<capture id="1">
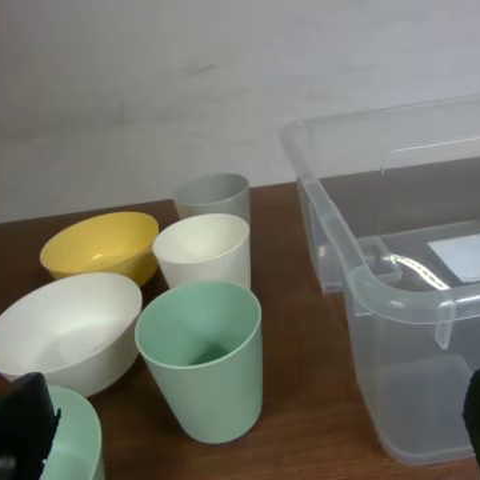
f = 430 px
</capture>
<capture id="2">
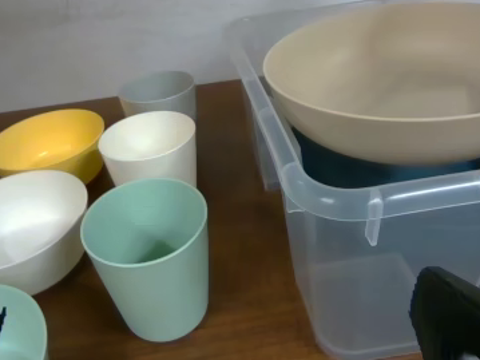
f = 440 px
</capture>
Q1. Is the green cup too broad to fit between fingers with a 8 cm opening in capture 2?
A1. No

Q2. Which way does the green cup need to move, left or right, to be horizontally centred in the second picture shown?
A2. Right

